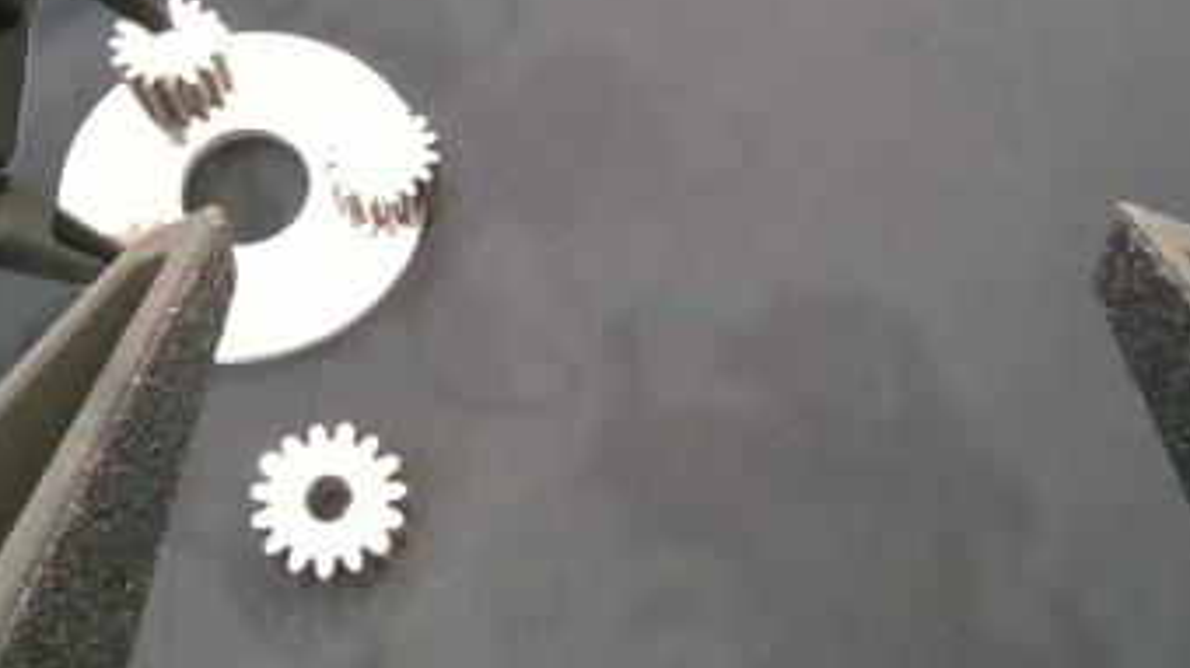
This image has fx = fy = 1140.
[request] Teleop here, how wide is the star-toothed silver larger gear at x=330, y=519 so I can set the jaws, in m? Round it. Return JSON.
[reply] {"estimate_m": 0.05}
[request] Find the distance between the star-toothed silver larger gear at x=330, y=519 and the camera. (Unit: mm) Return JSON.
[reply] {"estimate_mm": 397}
